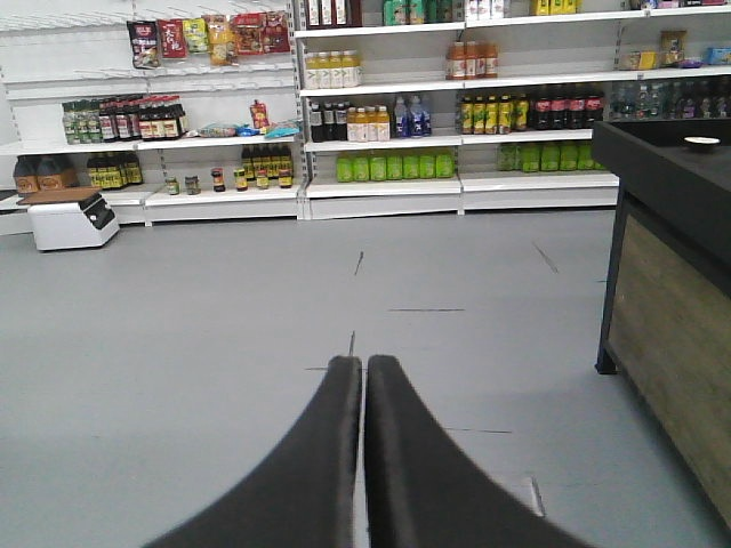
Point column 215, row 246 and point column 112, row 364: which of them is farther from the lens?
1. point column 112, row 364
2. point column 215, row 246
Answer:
2
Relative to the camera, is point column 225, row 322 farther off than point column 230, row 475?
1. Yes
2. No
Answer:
1
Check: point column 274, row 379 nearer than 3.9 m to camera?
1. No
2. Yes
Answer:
2
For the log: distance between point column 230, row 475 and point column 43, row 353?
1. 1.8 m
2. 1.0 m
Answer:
2
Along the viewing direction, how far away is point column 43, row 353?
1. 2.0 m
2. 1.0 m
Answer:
1
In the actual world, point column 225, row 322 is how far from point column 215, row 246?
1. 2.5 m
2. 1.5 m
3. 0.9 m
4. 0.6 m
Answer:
3
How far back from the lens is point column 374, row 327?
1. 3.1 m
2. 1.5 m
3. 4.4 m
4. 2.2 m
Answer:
4
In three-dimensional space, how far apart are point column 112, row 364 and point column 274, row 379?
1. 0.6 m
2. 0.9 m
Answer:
1
